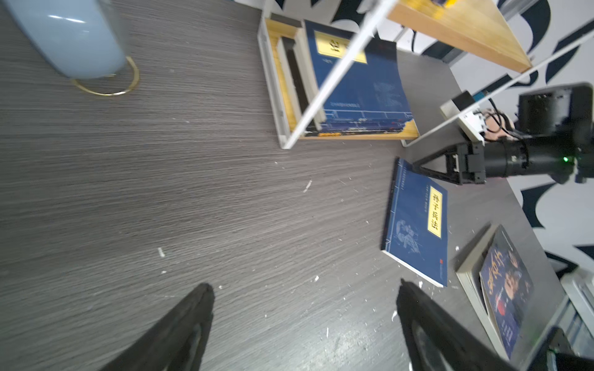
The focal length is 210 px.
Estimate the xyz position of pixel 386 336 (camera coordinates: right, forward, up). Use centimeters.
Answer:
(11.1, 28.3, -20.3)

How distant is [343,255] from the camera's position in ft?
0.97

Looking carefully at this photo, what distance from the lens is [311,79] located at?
273 mm

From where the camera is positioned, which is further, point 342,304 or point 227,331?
point 342,304

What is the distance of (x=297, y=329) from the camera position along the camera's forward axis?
23.8 cm

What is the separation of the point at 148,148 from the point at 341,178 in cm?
26.1

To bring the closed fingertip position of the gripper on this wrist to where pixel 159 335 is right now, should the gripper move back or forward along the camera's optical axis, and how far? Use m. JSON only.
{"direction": "back", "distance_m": 0.037}

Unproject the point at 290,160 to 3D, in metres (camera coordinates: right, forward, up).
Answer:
(-0.020, 0.309, 0.023)

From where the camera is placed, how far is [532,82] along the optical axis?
1.981 ft

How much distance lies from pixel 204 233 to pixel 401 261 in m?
0.29

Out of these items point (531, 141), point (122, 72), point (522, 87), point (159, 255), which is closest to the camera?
point (159, 255)

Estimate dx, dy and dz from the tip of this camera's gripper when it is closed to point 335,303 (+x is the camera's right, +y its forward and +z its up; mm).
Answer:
(41, 173, -101)

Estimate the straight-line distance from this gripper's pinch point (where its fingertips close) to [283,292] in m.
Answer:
0.17

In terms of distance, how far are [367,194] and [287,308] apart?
0.21 meters

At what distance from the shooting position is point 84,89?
0.22 meters

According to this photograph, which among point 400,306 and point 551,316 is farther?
point 551,316

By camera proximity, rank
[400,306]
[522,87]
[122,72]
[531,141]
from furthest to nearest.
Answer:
1. [522,87]
2. [531,141]
3. [122,72]
4. [400,306]

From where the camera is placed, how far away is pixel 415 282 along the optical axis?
1.108 feet

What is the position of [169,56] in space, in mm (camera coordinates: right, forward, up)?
(-182, 278, 152)

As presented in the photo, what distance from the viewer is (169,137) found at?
245 millimetres

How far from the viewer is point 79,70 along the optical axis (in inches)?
7.29

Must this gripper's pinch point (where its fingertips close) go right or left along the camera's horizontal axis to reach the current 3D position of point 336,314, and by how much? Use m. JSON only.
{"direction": "right", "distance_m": 0.041}

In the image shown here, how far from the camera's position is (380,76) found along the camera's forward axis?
12.93 inches

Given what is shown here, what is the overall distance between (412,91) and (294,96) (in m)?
0.41

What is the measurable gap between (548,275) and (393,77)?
25.83 inches

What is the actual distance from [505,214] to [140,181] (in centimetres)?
78.0

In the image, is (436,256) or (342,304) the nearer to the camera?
(342,304)
